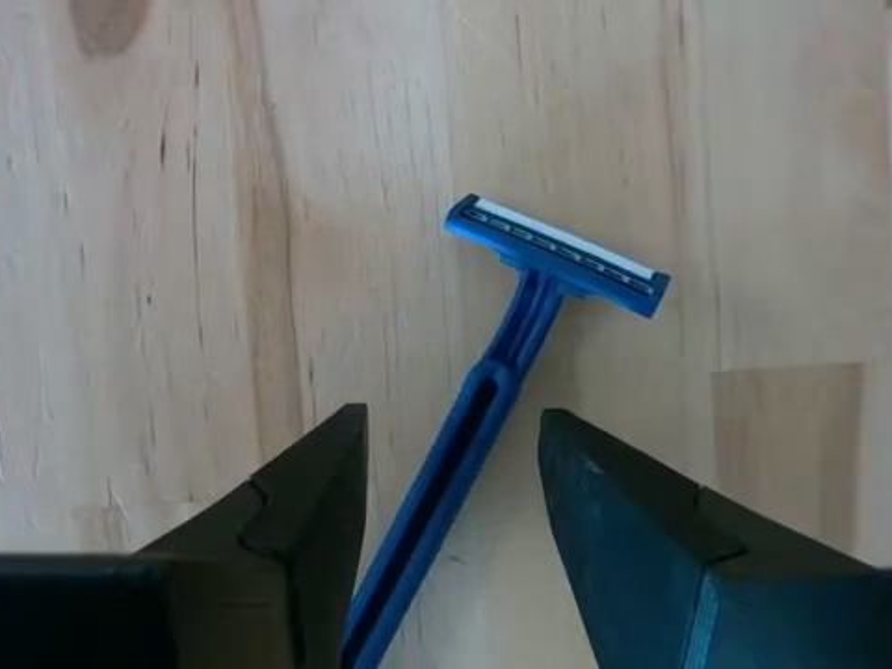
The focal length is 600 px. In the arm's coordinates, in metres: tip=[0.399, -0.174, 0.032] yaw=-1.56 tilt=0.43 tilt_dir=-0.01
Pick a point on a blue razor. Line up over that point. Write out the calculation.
Blue razor: pixel (567, 266)
Where the gripper would land: (452, 441)
Gap right in the image ≈ 0.020 m
Gap up in the image ≈ 0.032 m
Image right, in the arm's axes = (cos(yaw), sin(yaw)) = (cos(-1.56), sin(-1.56)) = (0.011, -1.000)
Image up, in the arm's axes = (-sin(yaw), cos(yaw)) = (1.000, 0.011)
Move = gap right · image right + gap up · image up = 0.020 · (0.011, -1.000) + 0.032 · (1.000, 0.011) = (0.032, -0.020) m
Goal = tip + move = (0.399, -0.174) + (0.032, -0.020) = (0.431, -0.194) m
Distance to move = √(0.032² + (-0.020)²) = 0.038 m
Lined up already (within 0.02 m)? 0.038 ≥ 0.02, so no
